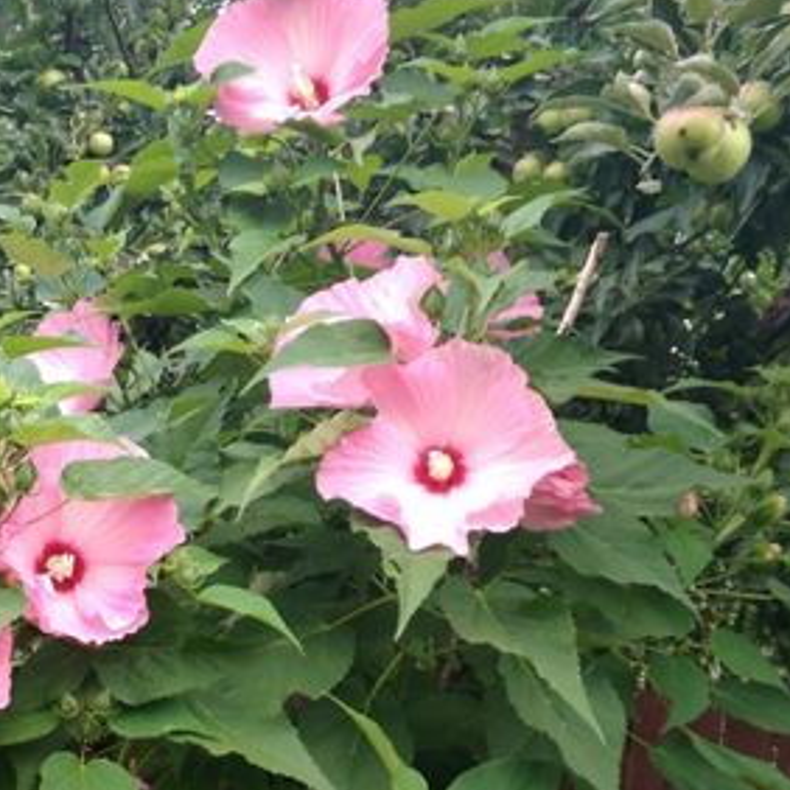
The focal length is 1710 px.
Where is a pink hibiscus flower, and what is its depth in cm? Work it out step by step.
Position in the image: (446, 446)
Edges: (320, 494), (550, 410)
Apparent size = √((550 − 320)² + (494 − 410)²) = 245 px
True size ≈ 16.1 cm
Depth = focal length × true size / apparent size = 1710 × 16.1 / 245 = 112.4 cm
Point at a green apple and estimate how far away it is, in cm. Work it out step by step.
Position in the image: (704, 144)
Edges: (656, 130), (749, 155)
Apparent size = √((749 − 656)² + (155 − 130)²) = 96 px
True size ≈ 8.1 cm
Depth = focal length × true size / apparent size = 1710 × 8.1 / 96 = 144.3 cm
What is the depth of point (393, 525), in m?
1.126
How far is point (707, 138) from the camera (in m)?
1.447
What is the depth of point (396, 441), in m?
1.135
